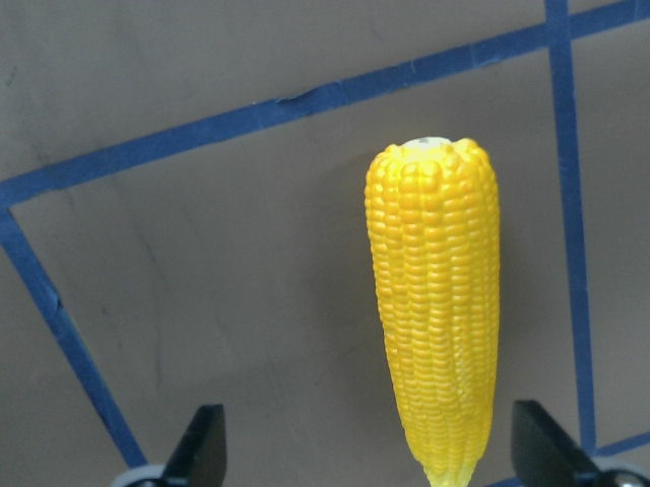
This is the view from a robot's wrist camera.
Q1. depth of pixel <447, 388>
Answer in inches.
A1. Maybe 7.5 inches.

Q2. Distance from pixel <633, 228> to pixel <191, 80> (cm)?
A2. It's about 21.4 centimeters.

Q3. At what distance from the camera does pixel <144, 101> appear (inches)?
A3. About 7.1 inches.

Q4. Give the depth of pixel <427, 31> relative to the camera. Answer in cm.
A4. 18.5 centimeters from the camera.

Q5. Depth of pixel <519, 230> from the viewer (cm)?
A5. 22.1 centimeters, roughly.

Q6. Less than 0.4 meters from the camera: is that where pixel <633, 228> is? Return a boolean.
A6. True

